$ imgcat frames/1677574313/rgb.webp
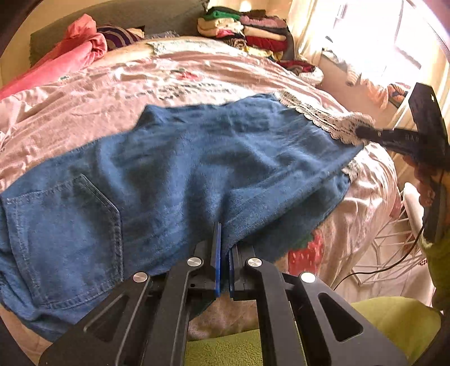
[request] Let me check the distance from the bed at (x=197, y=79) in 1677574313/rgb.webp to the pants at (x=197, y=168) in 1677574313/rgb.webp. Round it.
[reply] 29 cm
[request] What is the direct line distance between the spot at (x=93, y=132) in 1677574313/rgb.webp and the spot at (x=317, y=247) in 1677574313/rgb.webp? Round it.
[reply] 32 cm
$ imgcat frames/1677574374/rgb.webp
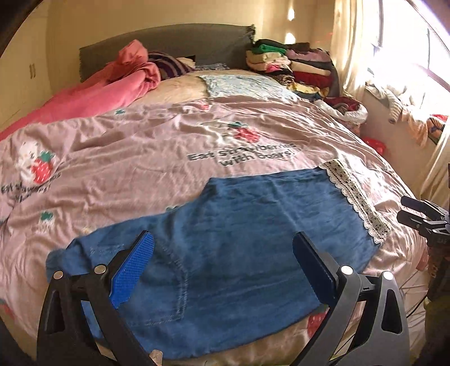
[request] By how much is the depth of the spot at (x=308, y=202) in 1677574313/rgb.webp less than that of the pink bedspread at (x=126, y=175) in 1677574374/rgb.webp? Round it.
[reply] 13 cm
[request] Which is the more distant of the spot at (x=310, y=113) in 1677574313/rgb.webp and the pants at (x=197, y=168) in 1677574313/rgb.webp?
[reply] The spot at (x=310, y=113) in 1677574313/rgb.webp
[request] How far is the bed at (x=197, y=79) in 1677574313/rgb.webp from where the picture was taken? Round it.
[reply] 34 cm
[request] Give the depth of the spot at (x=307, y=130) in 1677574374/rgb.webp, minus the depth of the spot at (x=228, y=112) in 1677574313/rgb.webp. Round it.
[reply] 23 cm
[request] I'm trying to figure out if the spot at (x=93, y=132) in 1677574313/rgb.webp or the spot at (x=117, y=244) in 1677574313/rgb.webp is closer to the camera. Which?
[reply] The spot at (x=117, y=244) in 1677574313/rgb.webp
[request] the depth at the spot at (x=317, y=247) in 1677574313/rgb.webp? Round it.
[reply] 15 cm
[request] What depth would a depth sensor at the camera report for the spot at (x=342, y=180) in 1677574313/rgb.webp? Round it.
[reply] 20 cm
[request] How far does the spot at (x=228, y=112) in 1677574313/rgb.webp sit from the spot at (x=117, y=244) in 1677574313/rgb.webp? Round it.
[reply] 21 cm
